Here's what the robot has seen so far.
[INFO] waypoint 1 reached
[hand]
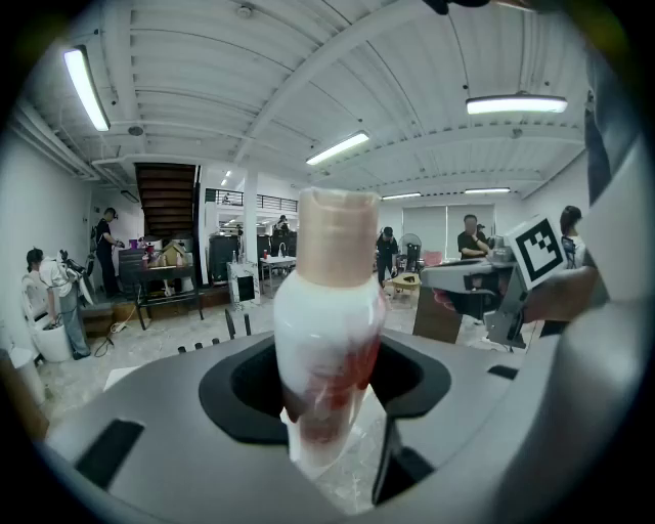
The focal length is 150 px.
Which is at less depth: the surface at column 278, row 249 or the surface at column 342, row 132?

the surface at column 342, row 132

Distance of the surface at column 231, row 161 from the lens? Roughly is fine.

8 feet

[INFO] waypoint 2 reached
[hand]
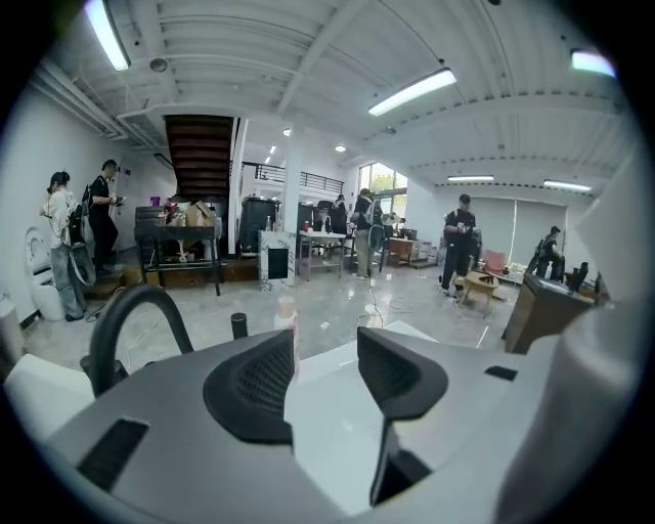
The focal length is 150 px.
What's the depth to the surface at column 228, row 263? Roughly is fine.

7 feet

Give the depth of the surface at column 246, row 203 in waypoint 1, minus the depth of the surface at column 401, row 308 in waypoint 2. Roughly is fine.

3 feet

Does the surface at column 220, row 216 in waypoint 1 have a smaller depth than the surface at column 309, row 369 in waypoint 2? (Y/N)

N

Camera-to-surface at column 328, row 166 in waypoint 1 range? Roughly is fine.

11 feet

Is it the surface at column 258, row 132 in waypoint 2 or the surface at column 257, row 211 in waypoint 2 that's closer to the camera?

the surface at column 257, row 211 in waypoint 2

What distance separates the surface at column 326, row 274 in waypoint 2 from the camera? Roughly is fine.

10 feet

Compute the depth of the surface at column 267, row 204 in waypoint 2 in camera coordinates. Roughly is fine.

8 feet

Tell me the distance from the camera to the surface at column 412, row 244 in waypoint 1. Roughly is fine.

18 feet

